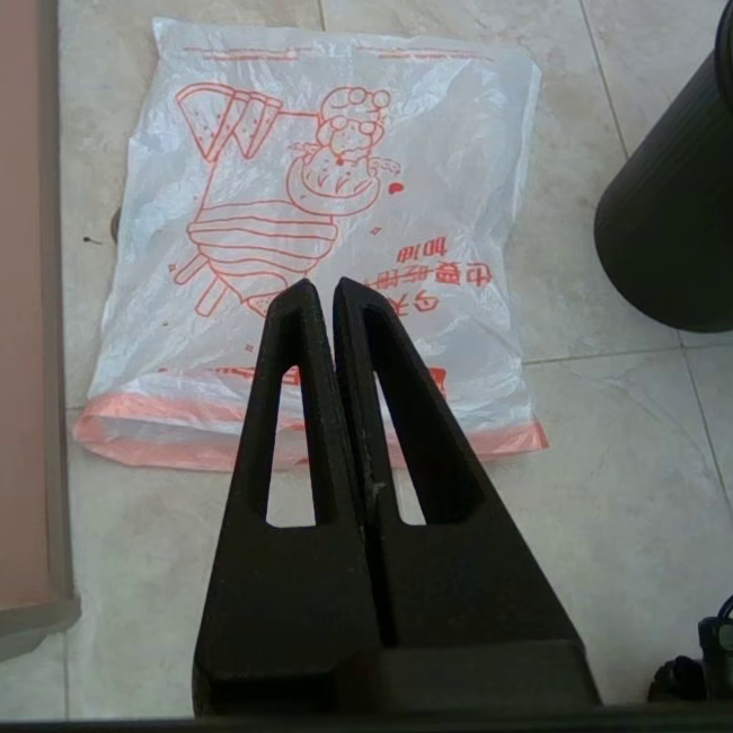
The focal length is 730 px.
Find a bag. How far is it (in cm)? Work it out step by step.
Location: (328, 159)
Edges: (118, 239), (503, 266)
Span in the image = √((503 − 118)² + (266 − 239)²) = 386 px
Physical span ≈ 35.8 cm
Depth = focal length × physical span / span in the image = 730 × 35.8 / 386 = 67.7 cm
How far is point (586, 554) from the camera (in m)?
0.659
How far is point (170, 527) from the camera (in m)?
0.654
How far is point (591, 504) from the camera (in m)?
0.672
